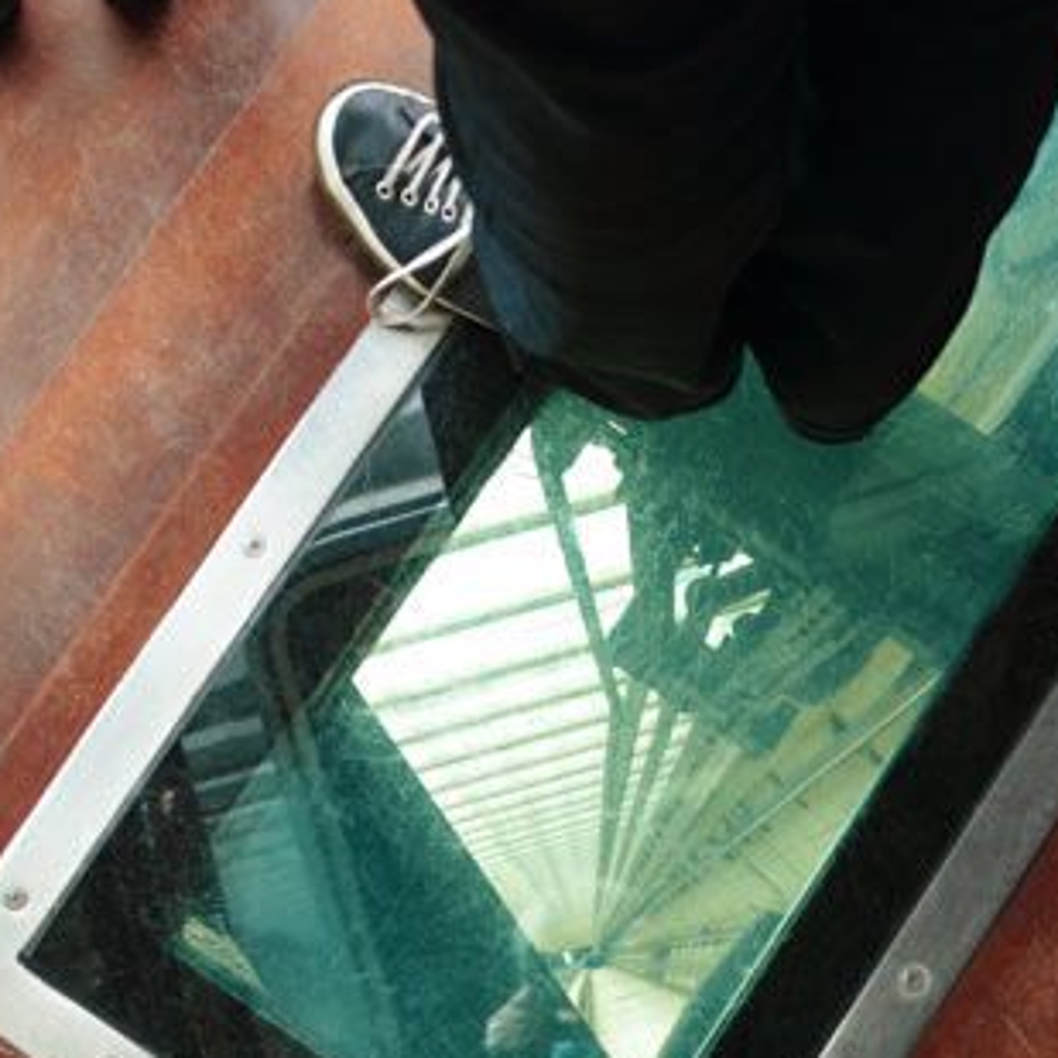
Q: In this picture, how far from the camera is the black canvas sneaker near column 402, row 203, in mm?
A: Roughly 1059 millimetres.
